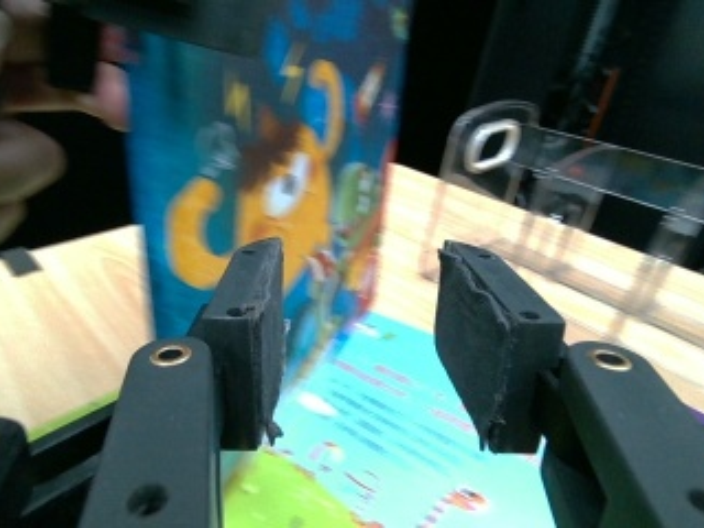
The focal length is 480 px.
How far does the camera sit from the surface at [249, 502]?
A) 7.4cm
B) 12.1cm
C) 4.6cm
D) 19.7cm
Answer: D)
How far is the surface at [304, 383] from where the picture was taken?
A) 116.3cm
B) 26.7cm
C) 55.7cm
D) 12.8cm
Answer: B)
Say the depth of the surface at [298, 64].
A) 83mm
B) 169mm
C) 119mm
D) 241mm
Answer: B)
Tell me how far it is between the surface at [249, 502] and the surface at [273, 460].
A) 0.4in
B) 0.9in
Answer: B)
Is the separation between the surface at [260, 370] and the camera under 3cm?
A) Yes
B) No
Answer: B)
